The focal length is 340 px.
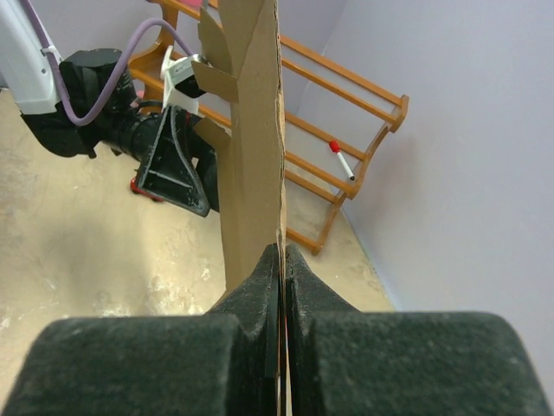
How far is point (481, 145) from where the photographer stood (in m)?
0.54

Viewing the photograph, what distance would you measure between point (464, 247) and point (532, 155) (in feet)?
0.57

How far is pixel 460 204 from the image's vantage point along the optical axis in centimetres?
57.3

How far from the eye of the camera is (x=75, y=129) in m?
0.40

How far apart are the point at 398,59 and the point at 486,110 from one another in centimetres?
22.9

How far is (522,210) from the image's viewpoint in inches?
19.25

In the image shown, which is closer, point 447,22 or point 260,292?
point 260,292

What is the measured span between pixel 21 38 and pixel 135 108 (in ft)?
0.40

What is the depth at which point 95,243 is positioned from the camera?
21.79 inches

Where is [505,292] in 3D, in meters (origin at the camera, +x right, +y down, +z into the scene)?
(0.339, 0.121, 0.512)

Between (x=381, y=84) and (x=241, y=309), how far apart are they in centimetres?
74.6

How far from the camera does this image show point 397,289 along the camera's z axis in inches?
27.40

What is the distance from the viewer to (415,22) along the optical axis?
643 mm

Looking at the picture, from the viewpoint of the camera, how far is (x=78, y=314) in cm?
47.4

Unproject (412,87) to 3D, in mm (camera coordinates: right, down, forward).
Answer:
(251, -243, 654)

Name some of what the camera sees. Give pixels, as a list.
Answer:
- sheet (252, 130)

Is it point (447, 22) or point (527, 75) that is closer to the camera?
point (527, 75)

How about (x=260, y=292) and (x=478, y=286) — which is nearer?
(x=260, y=292)
